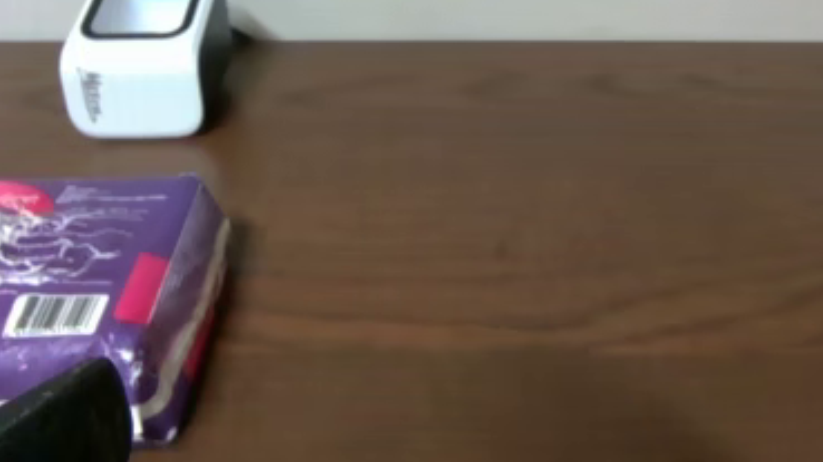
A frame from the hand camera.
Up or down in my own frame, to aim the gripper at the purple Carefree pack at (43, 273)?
down
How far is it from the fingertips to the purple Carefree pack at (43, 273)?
about 24.2cm
